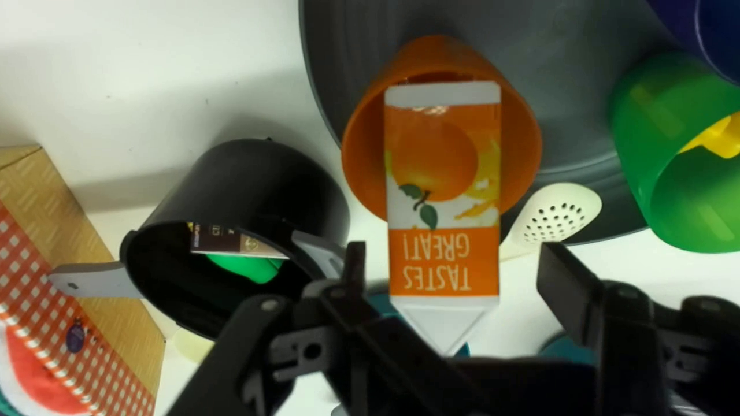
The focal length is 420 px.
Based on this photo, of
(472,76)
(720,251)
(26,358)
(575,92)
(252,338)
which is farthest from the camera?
(26,358)

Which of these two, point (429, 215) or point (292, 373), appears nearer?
point (292, 373)

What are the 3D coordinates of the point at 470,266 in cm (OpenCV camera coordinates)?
(3.6, 2.1, 15.6)

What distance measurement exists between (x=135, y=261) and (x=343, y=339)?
178 mm

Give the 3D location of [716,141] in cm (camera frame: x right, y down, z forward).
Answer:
(15.6, -3.0, 19.2)

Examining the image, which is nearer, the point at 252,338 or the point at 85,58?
the point at 252,338

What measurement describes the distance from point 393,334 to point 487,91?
89 millimetres

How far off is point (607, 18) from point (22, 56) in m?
0.324

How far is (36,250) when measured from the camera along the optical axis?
264mm

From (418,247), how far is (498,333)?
25.6 cm

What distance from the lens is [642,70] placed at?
0.696 ft

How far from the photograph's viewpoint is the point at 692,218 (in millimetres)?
199

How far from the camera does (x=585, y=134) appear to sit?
0.817 ft

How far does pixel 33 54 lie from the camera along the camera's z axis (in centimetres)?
24.7

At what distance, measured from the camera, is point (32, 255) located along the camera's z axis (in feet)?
0.851

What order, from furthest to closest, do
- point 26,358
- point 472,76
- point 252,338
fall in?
point 26,358, point 472,76, point 252,338

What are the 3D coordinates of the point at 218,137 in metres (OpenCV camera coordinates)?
(-0.098, -0.046, 0.272)

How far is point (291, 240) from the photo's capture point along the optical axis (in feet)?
0.685

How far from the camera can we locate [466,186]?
14.9cm

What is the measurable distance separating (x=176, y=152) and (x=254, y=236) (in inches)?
4.88

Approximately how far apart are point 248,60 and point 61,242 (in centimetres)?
18.4

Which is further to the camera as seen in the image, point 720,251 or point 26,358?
point 26,358

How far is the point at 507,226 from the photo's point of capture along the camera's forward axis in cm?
24.9
